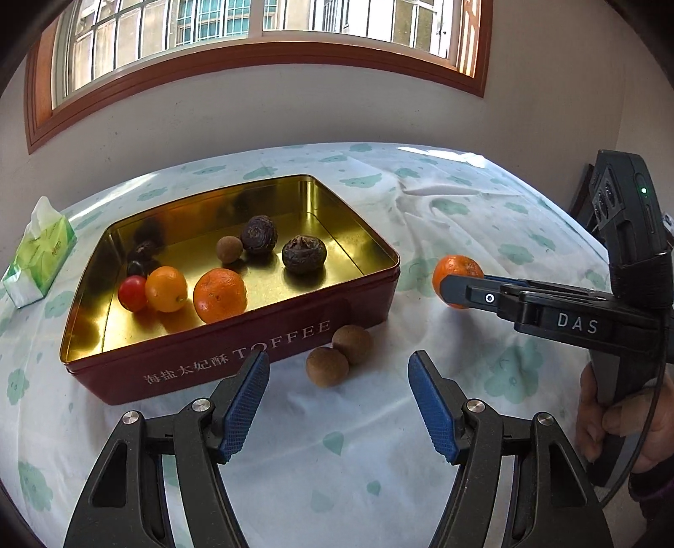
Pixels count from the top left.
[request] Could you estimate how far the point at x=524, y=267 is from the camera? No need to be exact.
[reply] 0.25 m.
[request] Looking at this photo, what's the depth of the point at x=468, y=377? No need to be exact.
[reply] 0.15 m.
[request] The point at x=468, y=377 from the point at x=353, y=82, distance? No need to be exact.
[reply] 0.73 m.
